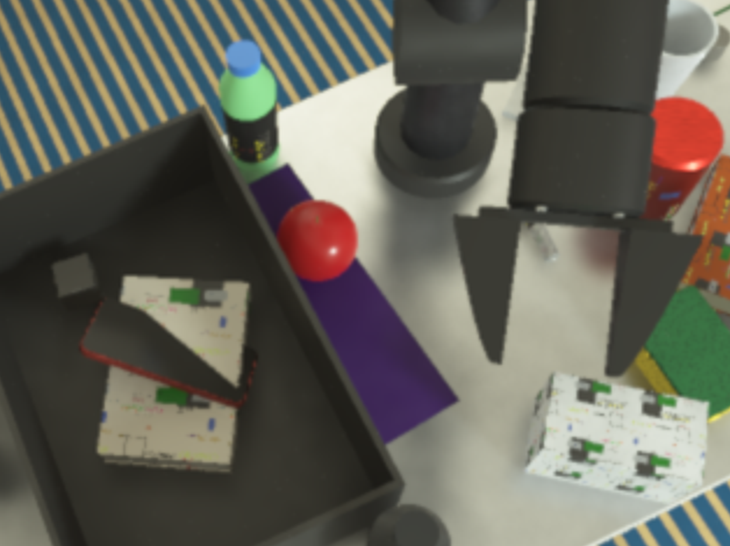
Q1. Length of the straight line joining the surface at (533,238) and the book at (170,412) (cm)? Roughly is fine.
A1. Approximately 38 cm.

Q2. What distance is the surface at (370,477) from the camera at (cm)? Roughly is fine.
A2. Approximately 80 cm.

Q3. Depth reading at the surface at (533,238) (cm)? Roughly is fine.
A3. Approximately 93 cm.

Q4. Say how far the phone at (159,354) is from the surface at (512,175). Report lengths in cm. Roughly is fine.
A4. Approximately 44 cm.

